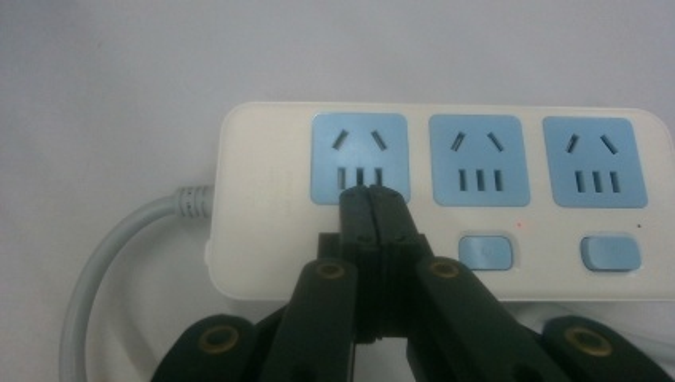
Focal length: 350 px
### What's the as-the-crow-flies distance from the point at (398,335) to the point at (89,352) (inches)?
Approximately 4.9 inches

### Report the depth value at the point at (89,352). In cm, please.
Approximately 13.2 centimeters

